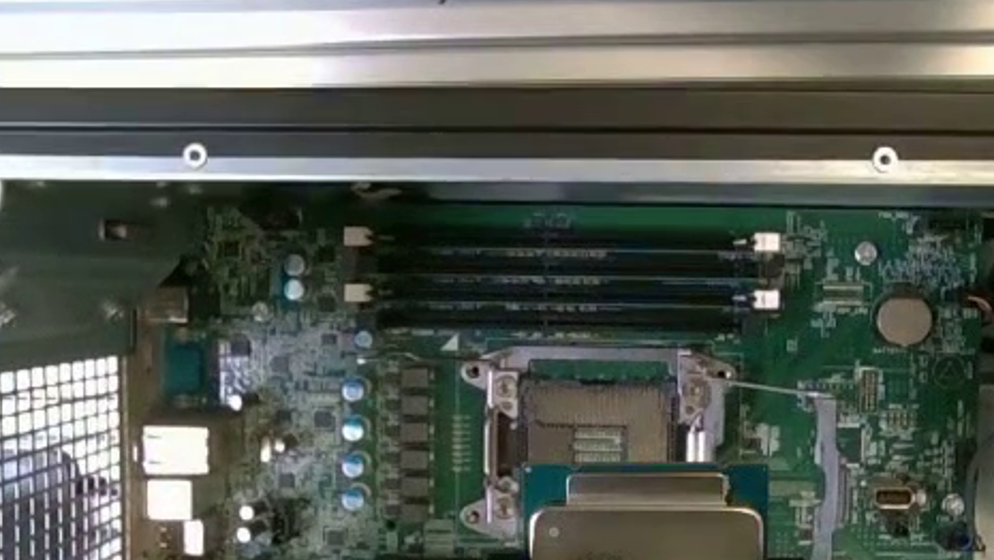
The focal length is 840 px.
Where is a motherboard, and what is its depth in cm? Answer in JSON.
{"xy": [381, 353], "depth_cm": 32.2}
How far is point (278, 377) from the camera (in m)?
0.33
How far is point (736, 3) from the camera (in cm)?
33.6
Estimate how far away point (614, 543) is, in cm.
13.8
